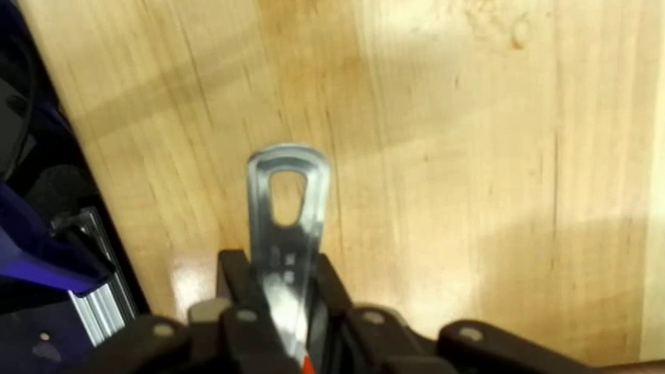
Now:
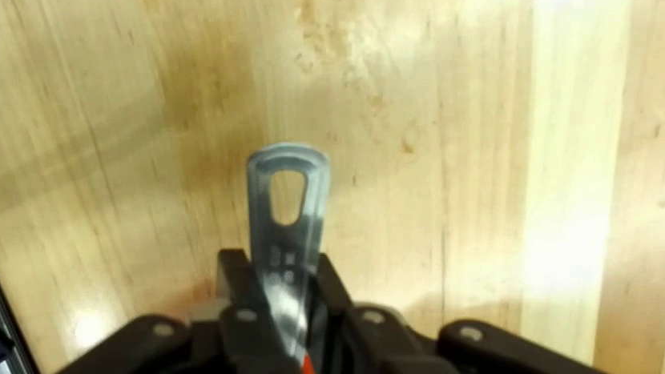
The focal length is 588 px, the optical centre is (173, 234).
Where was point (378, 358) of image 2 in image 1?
on the gripper
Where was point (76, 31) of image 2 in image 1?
out of view
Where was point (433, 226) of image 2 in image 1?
[545, 130]
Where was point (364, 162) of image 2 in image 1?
[467, 63]
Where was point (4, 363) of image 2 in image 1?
[107, 286]
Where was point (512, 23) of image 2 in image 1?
out of view
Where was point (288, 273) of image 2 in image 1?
moved
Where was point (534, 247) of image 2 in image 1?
[664, 152]
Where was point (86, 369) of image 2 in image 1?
on the gripper
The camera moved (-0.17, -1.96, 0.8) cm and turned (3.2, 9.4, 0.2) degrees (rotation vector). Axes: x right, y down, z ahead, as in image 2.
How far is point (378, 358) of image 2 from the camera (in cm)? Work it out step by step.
In image 1: it moves with the camera, so can't triangulate
Depth by eye: about 10.9 cm
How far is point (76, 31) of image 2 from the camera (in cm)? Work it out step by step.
In image 1: out of view, so can't triangulate
Depth by eye: about 17.1 cm
